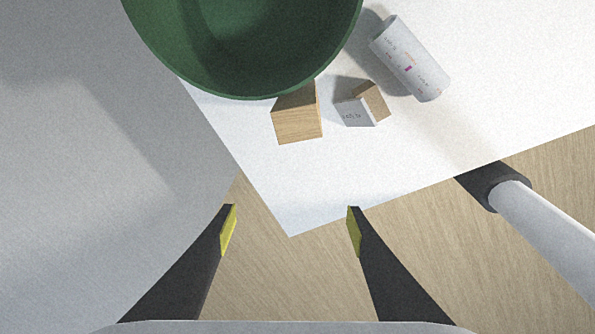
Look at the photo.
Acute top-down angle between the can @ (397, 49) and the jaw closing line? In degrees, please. 41 degrees.
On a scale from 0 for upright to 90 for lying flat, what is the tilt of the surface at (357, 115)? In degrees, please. 34 degrees.
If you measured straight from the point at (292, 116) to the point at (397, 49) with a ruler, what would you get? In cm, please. 19.1 cm.
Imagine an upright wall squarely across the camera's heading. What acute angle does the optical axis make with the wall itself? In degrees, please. 29 degrees.
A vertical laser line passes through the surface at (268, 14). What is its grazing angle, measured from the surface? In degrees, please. 90 degrees.
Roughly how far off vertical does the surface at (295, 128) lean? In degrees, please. 90 degrees.
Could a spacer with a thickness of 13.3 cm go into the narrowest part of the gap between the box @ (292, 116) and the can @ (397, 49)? No.
